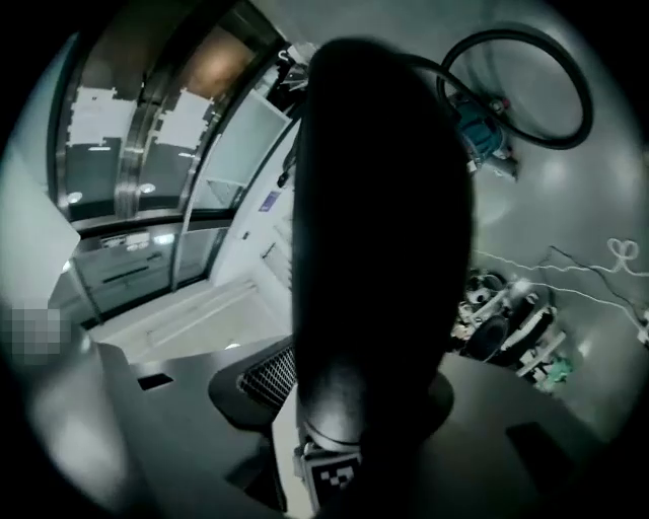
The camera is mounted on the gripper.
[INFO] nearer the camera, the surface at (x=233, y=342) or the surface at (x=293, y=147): surface at (x=293, y=147)
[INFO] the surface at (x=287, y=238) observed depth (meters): 3.6
